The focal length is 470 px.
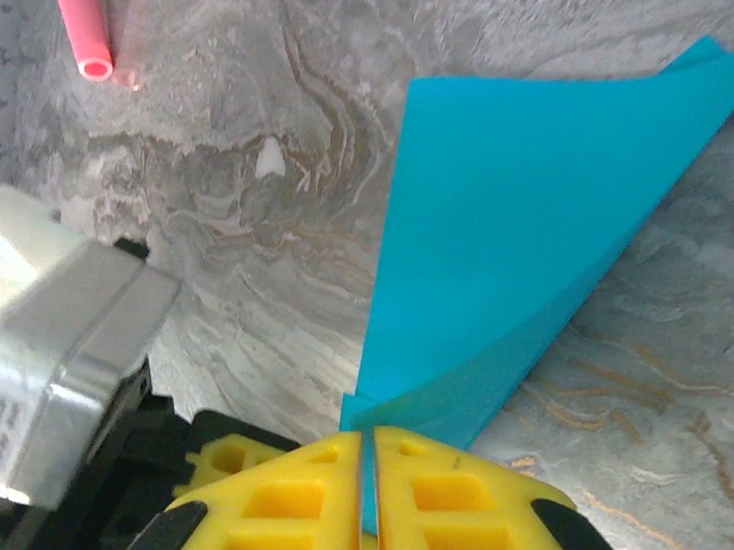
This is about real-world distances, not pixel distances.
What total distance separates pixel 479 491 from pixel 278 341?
135 mm

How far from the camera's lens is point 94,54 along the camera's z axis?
1.053ft

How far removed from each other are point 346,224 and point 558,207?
7.6 cm

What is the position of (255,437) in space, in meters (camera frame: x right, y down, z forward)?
(-0.037, 0.054, 0.152)

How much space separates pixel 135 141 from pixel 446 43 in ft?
0.783

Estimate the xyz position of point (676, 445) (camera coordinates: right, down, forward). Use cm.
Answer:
(6.6, 3.7, 9.9)

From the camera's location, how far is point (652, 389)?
4.03 inches

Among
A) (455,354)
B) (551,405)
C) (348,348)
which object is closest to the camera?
(551,405)

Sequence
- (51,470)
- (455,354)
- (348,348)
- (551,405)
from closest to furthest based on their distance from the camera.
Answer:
(51,470)
(551,405)
(455,354)
(348,348)

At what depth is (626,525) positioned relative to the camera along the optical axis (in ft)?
0.344

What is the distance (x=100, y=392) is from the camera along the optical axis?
0.083 m

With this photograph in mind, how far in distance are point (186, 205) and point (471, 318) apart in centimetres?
18.0

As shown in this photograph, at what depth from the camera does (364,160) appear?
163 millimetres

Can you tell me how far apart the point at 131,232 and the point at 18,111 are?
0.391 meters

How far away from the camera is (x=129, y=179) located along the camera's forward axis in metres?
0.308

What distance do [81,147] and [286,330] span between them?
1.002 ft

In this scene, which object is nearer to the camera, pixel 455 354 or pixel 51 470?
pixel 51 470

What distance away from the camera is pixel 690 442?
0.097 meters

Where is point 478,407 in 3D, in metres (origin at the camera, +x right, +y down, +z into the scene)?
(0.029, 0.035, 0.123)

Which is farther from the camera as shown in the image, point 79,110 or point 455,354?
point 79,110

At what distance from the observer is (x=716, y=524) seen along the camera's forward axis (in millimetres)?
94

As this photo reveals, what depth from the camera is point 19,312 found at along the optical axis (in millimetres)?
82
